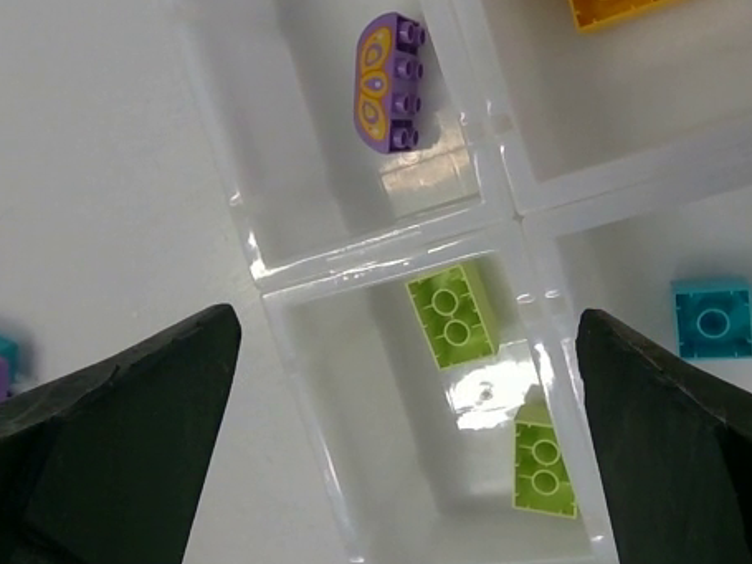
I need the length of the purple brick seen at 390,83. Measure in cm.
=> 6.1 cm
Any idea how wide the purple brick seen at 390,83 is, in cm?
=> 3.1 cm
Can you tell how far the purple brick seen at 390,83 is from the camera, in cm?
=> 29.3 cm
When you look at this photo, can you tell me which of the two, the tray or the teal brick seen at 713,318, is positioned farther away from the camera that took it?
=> The teal brick
